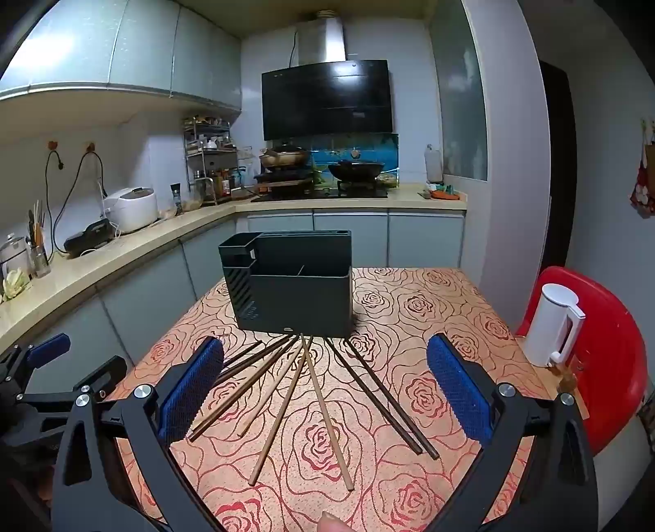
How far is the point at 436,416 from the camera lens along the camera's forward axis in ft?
0.80

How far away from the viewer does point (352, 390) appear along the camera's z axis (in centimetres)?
30.2

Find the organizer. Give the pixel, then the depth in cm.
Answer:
[293, 282], 37.8 cm

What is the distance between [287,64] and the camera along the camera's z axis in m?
1.34

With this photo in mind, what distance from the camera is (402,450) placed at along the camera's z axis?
21.0 cm

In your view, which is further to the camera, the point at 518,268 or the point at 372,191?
the point at 372,191

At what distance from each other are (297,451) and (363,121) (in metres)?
1.61

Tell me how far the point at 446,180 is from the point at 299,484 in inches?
63.35

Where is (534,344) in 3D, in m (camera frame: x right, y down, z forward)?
(0.622, 0.226, 0.531)

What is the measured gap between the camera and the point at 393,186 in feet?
5.20

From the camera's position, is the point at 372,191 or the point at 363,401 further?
the point at 372,191

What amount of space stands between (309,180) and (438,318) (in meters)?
1.26

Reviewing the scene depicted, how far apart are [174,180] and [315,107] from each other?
0.98 metres

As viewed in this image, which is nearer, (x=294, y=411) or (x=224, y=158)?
(x=294, y=411)

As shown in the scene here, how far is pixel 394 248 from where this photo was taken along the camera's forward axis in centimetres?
120.5

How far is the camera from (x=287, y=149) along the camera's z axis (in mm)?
1333

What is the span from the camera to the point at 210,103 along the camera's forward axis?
1.20 m

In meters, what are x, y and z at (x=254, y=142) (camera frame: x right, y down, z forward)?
(-0.518, -0.923, 1.636)
